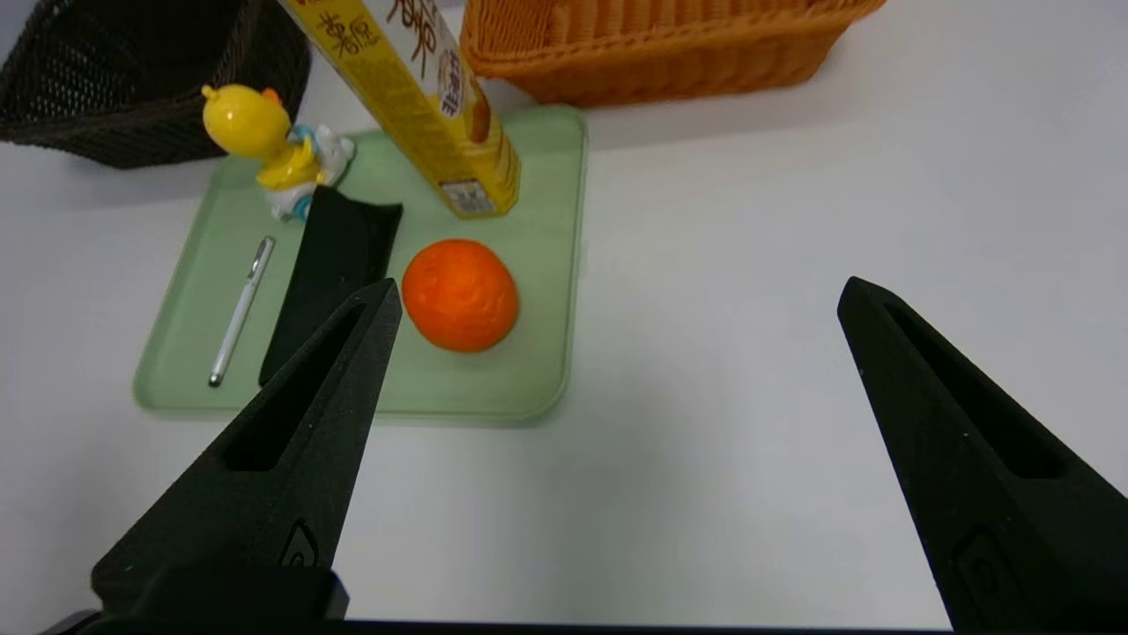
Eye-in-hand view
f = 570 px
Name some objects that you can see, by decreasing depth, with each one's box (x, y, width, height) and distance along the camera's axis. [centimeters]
- black wicker basket: [0, 0, 310, 168], 63.6 cm
- white pen: [208, 236, 67, 151], 47.4 cm
- black pouch: [259, 186, 144, 199], 44.0 cm
- yellow duck toy: [202, 84, 153, 137], 42.0 cm
- green tray: [133, 106, 454, 315], 39.5 cm
- orange wicker basket: [462, 0, 423, 106], 38.6 cm
- orange fruit: [401, 239, 117, 114], 35.2 cm
- yellow drink carton: [280, 0, 240, 218], 31.0 cm

